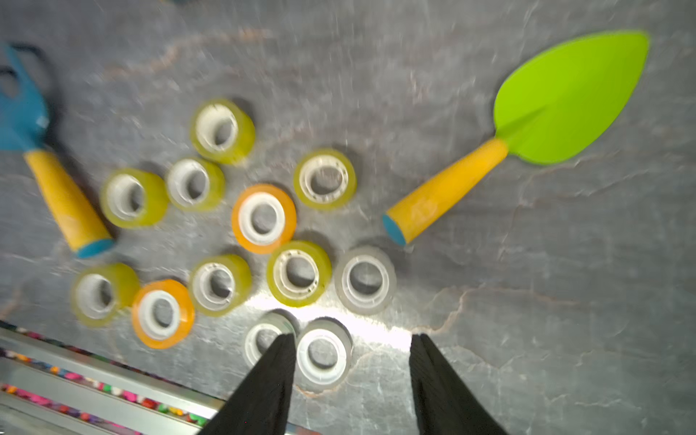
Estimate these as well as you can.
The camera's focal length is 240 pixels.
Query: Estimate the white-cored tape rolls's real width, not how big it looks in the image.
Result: Around 5.1 centimetres.
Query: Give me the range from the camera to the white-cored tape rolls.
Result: Around 19.4 centimetres.
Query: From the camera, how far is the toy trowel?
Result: Around 18.1 centimetres.
